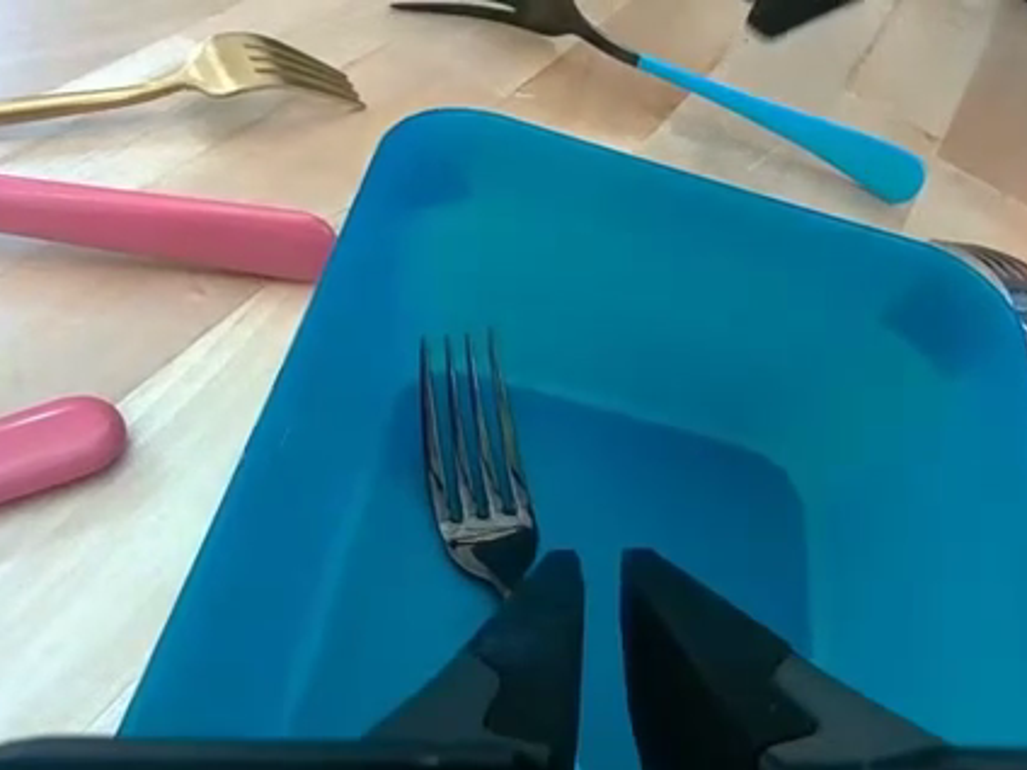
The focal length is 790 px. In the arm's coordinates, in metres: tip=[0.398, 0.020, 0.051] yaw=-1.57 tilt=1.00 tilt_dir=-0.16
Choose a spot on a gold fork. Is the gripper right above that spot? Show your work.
Gold fork: pixel (238, 61)
Where the gripper would land: (504, 710)
Error right in the image ≈ -0.087 m
Error up in the image ≈ 0.175 m
Image right, in the arm's axes = (cos(yaw), sin(yaw)) = (cos(-1.57), sin(-1.57)) = (0.001, -1.000)
Image up, in the arm's axes = (-sin(yaw), cos(yaw)) = (1.000, 0.001)
Move = error right × image right + error up × image up = -0.087 × (0.001, -1.000) + 0.175 × (1.000, 0.001) = (0.175, 0.087) m
Target = tip + move = (0.398, 0.020) + (0.175, 0.087) = (0.573, 0.107) m
Length of the move = √(0.175² + 0.087²) = 0.195 m
Lined up (within 0.02 m)? 0.195 ≥ 0.02, so no
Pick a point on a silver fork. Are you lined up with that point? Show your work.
Silver fork: pixel (485, 519)
Where the gripper would land: (504, 710)
Error right in the image ≈ -0.006 m
Error up in the image ≈ 0.040 m
Image right, in the arm's axes = (cos(yaw), sin(yaw)) = (cos(-1.57), sin(-1.57)) = (0.001, -1.000)
Image up, in the arm's axes = (-sin(yaw), cos(yaw)) = (1.000, 0.001)
Move = error right × image right + error up × image up = -0.006 × (0.001, -1.000) + 0.040 × (1.000, 0.001) = (0.040, 0.006) m
Target = tip + move = (0.398, 0.020) + (0.040, 0.006) = (0.438, 0.026) m
Length of the move = √(0.040² + 0.006²) = 0.040 m
Lined up (within 0.02 m)? 0.040 ≥ 0.02, so no
